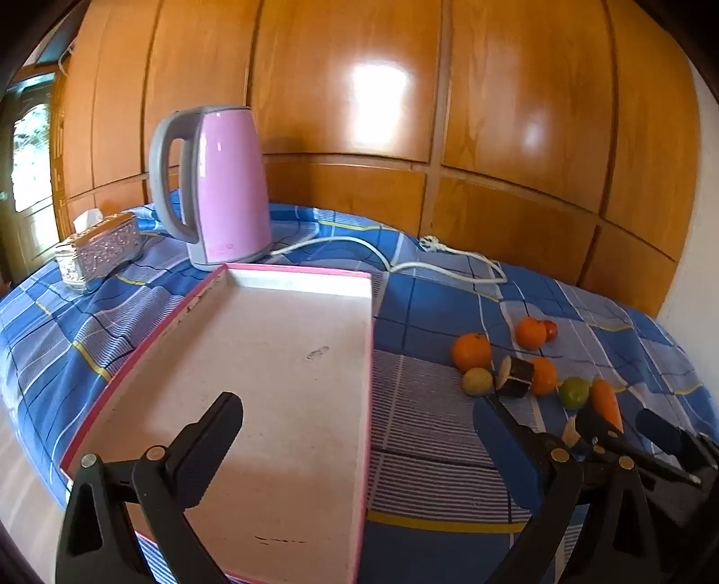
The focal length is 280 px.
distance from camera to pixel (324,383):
0.210 m
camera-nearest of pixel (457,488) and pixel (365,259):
pixel (457,488)
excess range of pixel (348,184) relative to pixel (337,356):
0.254 m
